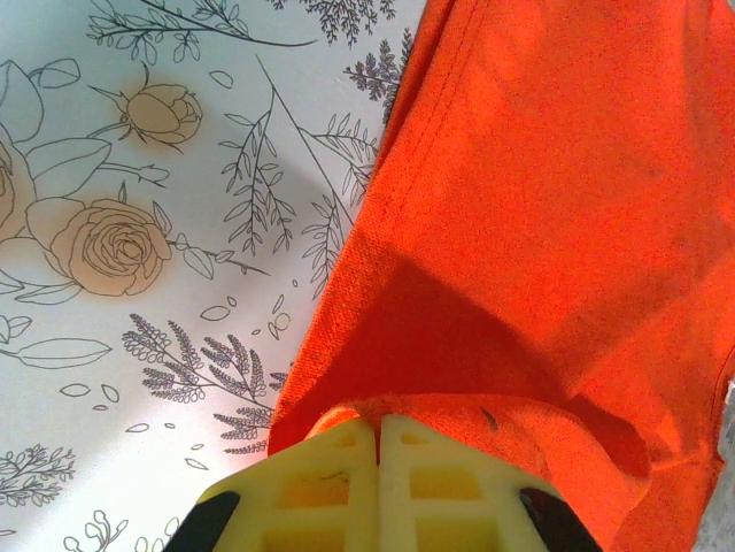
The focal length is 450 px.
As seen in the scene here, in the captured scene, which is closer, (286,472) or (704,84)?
(286,472)

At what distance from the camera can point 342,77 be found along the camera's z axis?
15.3 cm

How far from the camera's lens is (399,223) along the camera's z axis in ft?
0.574

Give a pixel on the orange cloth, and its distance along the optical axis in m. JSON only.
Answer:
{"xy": [551, 173], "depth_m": 0.222}

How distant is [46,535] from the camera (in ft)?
0.405

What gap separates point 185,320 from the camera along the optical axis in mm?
136

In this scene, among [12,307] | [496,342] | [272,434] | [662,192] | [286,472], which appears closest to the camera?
[286,472]

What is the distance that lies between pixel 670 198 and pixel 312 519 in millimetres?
321

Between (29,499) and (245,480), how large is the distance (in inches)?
3.70

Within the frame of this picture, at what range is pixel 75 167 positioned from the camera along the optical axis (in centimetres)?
11.3

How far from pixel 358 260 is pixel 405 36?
85mm

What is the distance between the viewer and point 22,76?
10.5 cm

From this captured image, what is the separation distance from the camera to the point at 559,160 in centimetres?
22.4

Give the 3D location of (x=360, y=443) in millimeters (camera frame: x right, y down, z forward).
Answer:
(-2, 29, 79)

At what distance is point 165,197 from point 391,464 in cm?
9.9

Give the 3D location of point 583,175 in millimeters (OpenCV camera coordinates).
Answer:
(113, -54, 237)

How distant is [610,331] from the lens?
275 millimetres

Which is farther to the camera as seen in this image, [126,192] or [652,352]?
[652,352]
